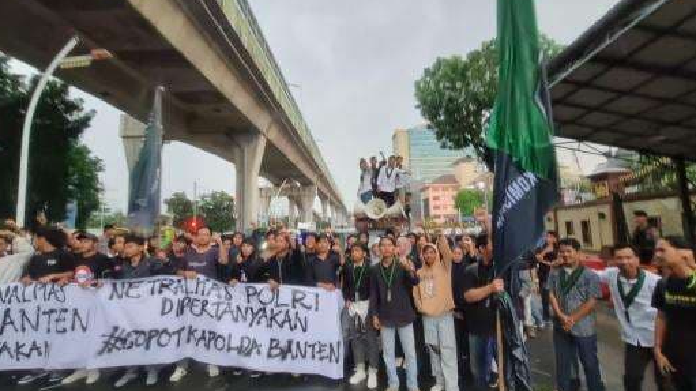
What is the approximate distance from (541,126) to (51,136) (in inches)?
979

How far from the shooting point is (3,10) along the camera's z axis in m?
12.6

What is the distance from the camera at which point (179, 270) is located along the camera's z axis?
5.93m

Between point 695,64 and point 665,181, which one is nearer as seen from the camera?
point 695,64

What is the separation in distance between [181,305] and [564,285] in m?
4.39

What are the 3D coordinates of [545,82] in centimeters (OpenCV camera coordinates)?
(145, -83, 317)

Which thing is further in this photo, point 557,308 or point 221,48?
point 221,48

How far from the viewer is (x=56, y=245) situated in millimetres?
5755

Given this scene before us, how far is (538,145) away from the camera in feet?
10.2

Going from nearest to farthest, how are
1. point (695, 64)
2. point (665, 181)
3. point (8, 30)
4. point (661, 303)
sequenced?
point (661, 303) → point (695, 64) → point (8, 30) → point (665, 181)

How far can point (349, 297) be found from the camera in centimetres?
544

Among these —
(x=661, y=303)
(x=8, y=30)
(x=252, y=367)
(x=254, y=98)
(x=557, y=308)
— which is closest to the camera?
(x=661, y=303)

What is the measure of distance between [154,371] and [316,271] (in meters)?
2.28

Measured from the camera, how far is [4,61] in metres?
20.4

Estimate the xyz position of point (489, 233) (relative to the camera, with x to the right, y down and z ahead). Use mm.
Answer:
(1328, 356, 4061)

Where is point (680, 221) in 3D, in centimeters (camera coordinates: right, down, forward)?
(1105, 85, 1435)

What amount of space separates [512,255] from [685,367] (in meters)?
1.37

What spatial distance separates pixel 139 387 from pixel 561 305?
15.7 ft

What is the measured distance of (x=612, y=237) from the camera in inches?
711

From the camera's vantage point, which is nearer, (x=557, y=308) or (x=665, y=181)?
(x=557, y=308)

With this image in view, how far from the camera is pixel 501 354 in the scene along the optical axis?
3368 mm

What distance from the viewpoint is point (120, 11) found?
12626mm

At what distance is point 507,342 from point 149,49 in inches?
616
